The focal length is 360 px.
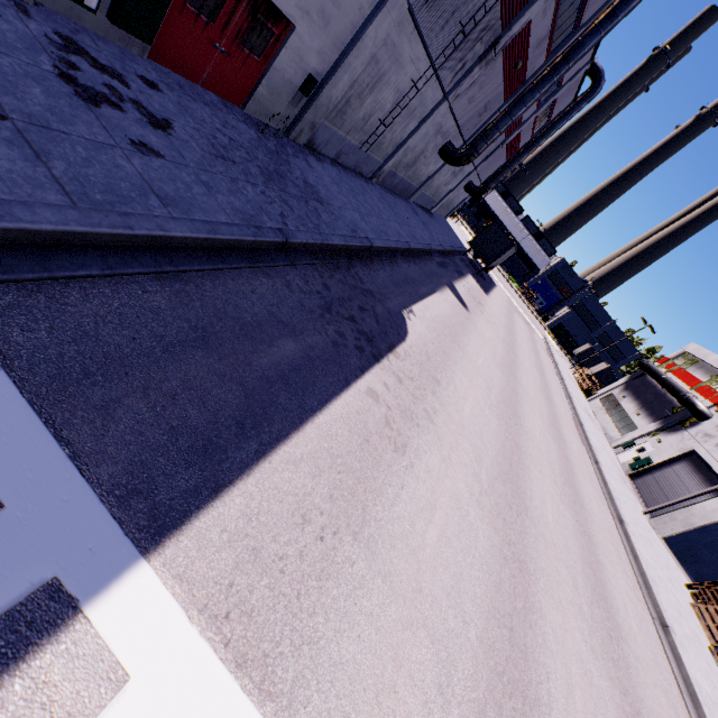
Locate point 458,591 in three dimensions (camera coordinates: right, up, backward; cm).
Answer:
(146, -342, -527)

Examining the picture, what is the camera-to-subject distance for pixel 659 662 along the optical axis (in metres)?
9.68

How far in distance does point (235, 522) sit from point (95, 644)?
1268 mm

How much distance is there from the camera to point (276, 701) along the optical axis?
286 cm

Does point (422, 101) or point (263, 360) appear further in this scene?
point (422, 101)

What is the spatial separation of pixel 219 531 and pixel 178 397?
141 cm

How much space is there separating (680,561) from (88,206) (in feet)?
102

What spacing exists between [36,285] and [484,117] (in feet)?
85.6

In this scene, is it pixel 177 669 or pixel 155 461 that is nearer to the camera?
pixel 177 669

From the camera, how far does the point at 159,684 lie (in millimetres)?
2436

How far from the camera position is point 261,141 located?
31.6 feet

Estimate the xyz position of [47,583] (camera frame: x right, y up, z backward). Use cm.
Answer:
(-202, -146, -232)

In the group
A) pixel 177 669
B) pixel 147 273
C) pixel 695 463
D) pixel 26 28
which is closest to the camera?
pixel 177 669

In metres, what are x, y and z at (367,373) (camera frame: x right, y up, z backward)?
(0.17, -0.28, -7.09)

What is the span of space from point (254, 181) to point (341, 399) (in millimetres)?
5255

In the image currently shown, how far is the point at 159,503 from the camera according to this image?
3.07m

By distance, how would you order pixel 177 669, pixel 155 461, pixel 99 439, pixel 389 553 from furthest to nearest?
1. pixel 389 553
2. pixel 155 461
3. pixel 99 439
4. pixel 177 669

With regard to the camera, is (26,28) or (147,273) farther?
(26,28)

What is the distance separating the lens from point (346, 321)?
7715 mm

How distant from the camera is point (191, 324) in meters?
4.48

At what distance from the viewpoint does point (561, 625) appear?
6945 mm

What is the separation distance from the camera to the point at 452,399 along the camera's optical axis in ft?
31.8

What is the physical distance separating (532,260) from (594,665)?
262ft
